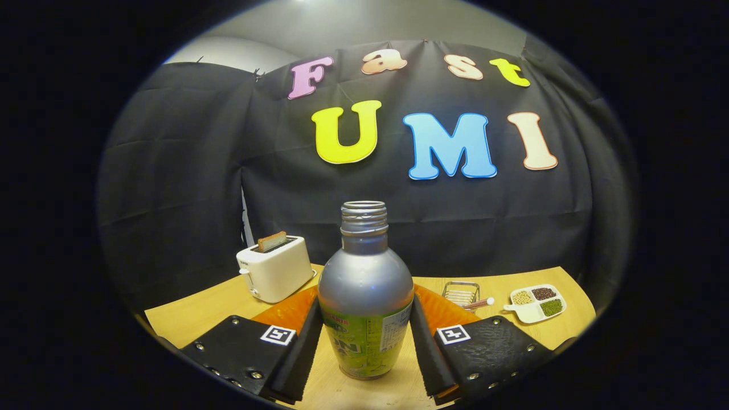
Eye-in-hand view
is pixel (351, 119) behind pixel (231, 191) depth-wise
no
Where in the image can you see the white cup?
not in the image
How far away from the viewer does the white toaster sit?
approximately 41.5 centimeters
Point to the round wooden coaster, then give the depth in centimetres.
no round wooden coaster visible
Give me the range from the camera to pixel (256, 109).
approximately 86.5 centimeters
